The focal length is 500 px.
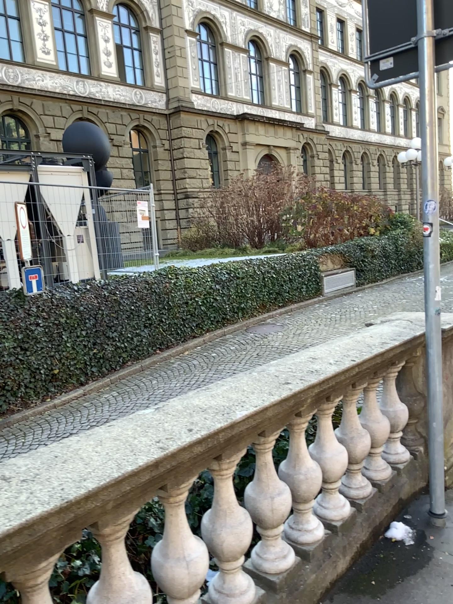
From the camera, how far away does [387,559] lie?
248cm

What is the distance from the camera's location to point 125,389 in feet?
6.22

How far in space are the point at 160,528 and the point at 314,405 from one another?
2.73 feet

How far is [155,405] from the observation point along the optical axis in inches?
66.5

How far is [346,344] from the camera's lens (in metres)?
2.48

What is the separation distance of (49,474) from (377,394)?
2087 mm

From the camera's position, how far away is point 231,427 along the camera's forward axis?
1.64 m

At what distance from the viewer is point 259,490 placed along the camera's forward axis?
79.6 inches

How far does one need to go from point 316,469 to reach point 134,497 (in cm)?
111

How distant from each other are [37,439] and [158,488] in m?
0.42

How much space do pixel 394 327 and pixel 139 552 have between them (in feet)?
5.95

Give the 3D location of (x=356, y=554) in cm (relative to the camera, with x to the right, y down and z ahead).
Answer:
(66, 130, 250)

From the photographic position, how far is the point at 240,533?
1869mm

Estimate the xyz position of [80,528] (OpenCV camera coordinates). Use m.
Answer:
(-0.39, 0.63, 1.34)

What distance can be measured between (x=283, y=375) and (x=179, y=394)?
1.47 feet

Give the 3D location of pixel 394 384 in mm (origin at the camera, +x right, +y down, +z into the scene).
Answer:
(1048, 555, 3100)

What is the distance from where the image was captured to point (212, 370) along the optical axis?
2078mm

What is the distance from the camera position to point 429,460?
9.07ft
